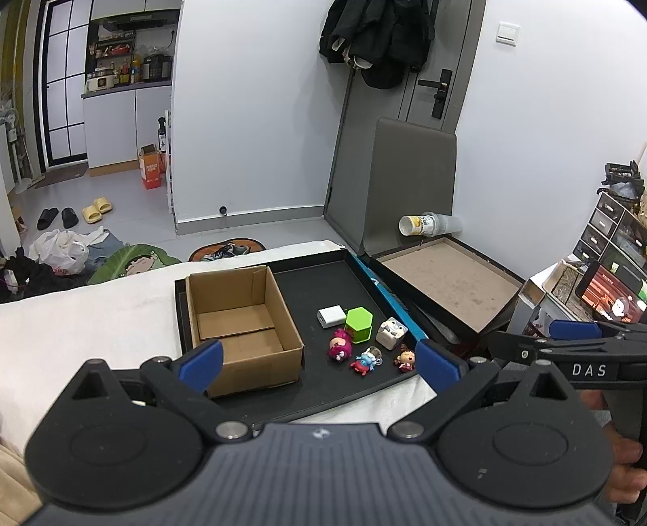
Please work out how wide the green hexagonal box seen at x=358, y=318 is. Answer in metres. 0.048 m
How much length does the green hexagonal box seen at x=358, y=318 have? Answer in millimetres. 70 mm
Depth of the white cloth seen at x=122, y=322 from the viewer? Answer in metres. 0.507 m
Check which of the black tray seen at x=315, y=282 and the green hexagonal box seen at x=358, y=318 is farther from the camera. the black tray
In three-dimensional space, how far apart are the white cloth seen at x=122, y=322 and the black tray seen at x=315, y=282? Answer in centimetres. 43.7 cm
